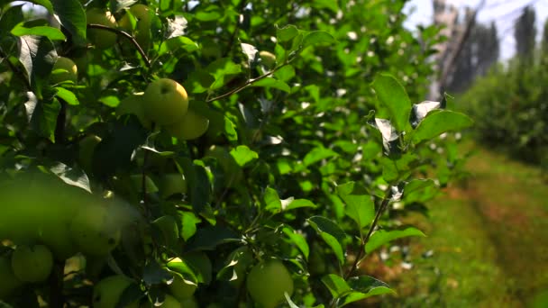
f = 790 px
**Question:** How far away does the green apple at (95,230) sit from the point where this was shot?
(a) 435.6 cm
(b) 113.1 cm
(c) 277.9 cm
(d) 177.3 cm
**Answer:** (b)

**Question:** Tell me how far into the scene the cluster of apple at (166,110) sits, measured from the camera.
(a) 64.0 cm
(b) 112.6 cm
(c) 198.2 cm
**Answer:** (b)

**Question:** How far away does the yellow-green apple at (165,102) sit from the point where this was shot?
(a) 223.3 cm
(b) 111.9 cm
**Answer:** (b)

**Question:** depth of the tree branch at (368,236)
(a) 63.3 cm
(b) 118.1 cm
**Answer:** (b)

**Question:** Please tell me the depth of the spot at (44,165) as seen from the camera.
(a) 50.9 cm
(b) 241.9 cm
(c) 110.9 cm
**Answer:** (c)

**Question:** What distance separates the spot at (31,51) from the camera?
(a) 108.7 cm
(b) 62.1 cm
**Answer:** (a)

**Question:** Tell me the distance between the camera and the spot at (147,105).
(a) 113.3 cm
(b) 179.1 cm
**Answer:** (a)

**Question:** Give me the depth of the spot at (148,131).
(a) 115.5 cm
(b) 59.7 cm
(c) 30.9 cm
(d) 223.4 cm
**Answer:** (a)

